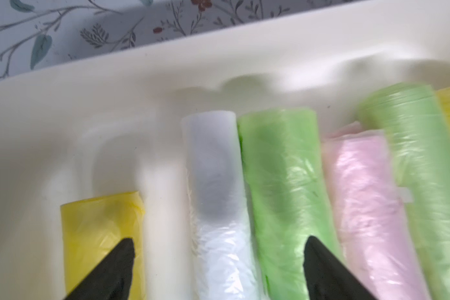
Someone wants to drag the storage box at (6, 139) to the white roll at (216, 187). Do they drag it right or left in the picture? Right
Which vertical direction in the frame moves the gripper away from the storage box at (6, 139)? Down
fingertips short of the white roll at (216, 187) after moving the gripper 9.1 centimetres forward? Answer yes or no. No
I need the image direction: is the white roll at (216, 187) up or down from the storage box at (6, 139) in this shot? Down
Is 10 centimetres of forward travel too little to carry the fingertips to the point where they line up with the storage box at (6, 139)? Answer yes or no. No
